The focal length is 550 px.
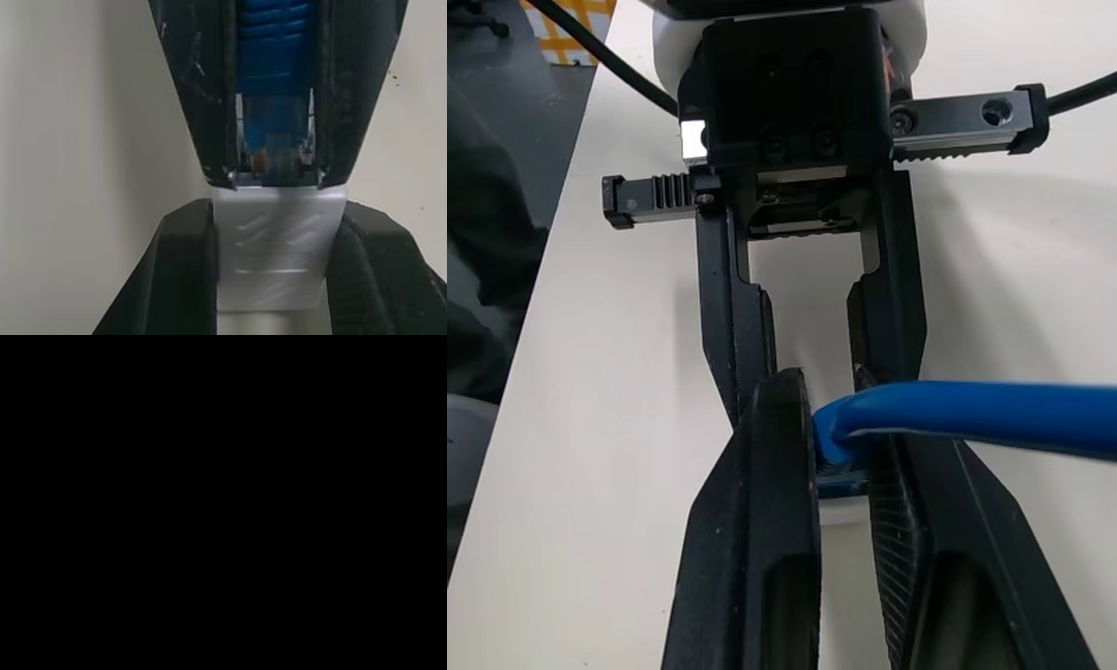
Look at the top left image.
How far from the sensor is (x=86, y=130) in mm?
120

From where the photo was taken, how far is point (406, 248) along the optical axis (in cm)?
7.3

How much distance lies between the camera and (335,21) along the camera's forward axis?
2.40 inches

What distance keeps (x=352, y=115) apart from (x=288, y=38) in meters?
0.012

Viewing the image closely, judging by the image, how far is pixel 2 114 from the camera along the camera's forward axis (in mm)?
122

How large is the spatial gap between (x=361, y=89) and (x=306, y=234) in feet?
0.089

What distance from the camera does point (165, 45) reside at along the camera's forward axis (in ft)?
0.207

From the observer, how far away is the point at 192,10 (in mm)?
61

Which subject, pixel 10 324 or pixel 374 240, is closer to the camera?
pixel 374 240

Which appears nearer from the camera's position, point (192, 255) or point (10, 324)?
point (192, 255)

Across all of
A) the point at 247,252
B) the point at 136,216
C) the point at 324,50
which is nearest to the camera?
the point at 324,50

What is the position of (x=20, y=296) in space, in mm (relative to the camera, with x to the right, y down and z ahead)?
(-38, 24, 102)

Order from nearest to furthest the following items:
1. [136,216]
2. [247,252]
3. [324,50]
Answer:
[324,50], [247,252], [136,216]

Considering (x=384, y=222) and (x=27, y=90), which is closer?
(x=384, y=222)

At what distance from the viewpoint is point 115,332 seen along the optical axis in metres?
0.066

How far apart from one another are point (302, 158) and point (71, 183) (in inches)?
2.26

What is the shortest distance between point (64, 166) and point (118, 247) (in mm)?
22

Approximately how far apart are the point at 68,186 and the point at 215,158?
0.054 meters

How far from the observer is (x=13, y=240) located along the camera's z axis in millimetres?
107

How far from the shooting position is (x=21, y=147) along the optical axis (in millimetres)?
118

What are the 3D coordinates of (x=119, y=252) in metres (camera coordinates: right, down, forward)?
(-0.020, 0.017, 0.106)

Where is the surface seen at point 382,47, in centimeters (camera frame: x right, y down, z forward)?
(1.8, -1.3, 6.1)

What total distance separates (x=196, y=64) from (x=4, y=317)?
6.5 cm
